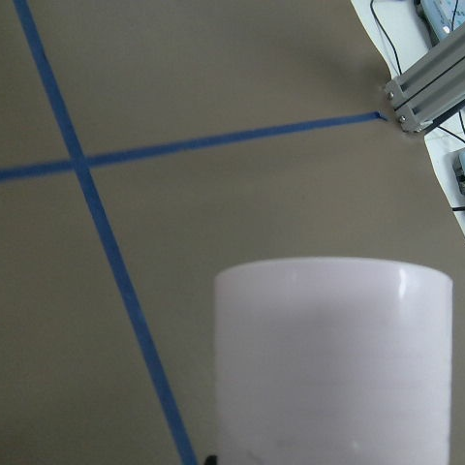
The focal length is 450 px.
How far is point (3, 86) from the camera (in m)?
0.322
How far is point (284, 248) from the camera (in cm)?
40.3
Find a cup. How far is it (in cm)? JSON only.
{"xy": [332, 357], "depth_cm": 10.0}
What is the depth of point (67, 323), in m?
0.293
